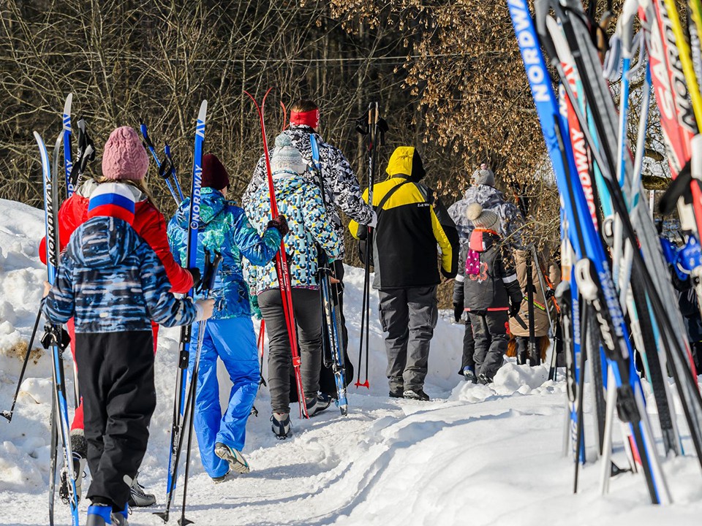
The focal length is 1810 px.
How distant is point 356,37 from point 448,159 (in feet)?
13.9

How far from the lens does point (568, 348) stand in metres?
7.00

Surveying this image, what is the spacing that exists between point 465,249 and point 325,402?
485 cm

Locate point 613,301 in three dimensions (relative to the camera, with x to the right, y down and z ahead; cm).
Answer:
(82, 12, 566)

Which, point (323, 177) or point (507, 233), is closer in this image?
point (323, 177)

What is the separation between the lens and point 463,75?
2005 cm

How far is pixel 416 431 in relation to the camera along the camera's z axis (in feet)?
32.0

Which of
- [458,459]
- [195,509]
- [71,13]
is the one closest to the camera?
[458,459]

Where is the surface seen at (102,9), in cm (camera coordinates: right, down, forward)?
(-494, -503, 3594)

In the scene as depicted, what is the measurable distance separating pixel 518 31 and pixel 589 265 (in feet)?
2.94

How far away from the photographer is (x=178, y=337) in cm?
1516

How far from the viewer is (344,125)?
43594 mm

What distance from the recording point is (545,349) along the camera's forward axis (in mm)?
22281

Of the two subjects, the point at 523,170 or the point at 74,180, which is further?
the point at 523,170

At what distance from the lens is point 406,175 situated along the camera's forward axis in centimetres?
1589

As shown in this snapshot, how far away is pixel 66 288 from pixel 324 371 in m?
6.99

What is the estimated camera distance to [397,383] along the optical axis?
53.0 ft

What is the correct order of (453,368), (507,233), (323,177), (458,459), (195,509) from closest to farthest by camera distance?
(458,459) < (195,509) < (323,177) < (507,233) < (453,368)

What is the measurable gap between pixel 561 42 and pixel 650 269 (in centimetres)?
78

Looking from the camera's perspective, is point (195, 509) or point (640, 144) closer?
point (640, 144)

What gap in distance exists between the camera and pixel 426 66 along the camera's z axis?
20.3 meters

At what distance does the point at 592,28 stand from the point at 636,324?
1.00 metres

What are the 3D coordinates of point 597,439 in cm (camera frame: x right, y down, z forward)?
(89, 64, 652)
